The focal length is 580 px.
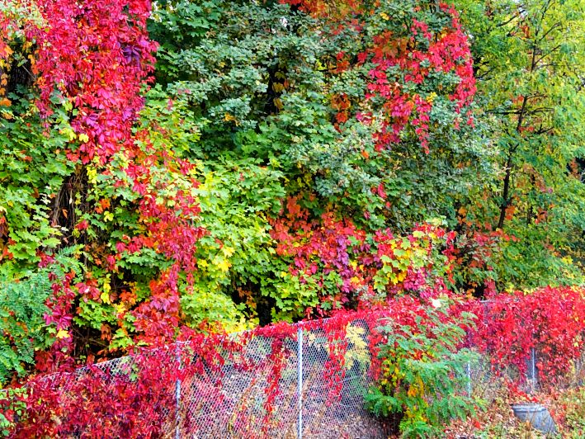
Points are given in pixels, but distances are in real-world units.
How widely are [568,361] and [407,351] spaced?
5.39m

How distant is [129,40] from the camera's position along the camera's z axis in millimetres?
7633

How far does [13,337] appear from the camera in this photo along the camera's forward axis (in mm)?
5112

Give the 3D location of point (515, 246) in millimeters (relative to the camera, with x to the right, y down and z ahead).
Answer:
(5614, 676, 14788)

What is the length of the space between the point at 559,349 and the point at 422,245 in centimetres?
379

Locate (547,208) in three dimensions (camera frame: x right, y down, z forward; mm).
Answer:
(6592, -288, 15186)

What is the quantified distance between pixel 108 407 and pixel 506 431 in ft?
19.0

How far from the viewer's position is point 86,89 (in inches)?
278

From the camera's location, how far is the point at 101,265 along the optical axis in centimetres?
720

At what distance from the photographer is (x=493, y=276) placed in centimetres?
1301

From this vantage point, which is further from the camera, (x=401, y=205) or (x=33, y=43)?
(x=401, y=205)

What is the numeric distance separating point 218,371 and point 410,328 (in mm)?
2920

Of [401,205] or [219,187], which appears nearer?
[219,187]

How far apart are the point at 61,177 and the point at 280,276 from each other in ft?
11.8

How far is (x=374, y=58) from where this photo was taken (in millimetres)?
11283

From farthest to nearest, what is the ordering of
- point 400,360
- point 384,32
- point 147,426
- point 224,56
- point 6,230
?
point 384,32 > point 224,56 > point 400,360 > point 6,230 > point 147,426

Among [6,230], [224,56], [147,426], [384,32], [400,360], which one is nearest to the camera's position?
[147,426]

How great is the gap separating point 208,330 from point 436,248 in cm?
494

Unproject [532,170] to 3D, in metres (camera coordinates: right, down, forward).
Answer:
(6.22, -1.27, 15.22)

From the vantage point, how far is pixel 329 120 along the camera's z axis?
1100 cm

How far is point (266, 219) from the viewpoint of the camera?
9.07 m

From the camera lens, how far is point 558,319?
11178mm

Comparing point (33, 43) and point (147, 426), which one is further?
point (33, 43)
